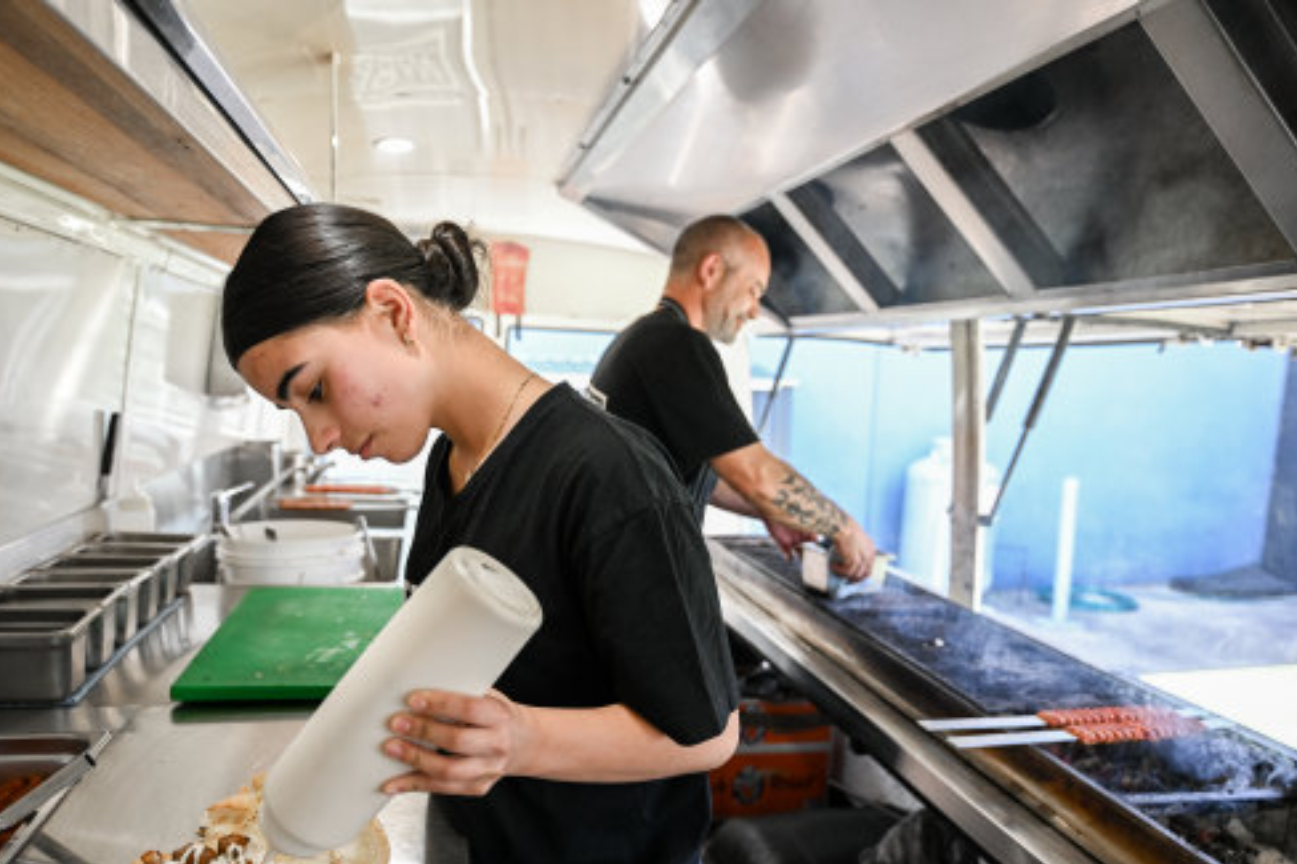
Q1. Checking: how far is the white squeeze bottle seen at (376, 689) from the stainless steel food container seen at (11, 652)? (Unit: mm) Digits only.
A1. 749

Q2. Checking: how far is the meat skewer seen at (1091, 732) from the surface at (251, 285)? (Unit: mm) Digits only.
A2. 1045

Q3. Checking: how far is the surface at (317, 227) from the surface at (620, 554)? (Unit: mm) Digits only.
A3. 332

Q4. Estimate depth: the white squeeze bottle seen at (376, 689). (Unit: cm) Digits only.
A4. 65.0

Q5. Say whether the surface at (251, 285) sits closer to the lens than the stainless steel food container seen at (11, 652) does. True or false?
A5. true

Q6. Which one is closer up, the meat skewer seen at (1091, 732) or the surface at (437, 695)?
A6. surface at (437, 695)

